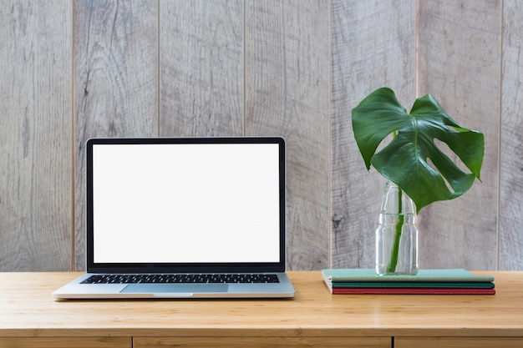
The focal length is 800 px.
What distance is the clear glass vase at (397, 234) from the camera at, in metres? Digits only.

1.17

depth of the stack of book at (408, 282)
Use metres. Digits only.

1.13

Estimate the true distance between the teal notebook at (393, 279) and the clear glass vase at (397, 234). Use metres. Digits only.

0.07

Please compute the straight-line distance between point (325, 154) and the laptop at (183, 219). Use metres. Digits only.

0.27

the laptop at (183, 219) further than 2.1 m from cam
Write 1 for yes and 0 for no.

0

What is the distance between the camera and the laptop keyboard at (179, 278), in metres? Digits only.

1.19

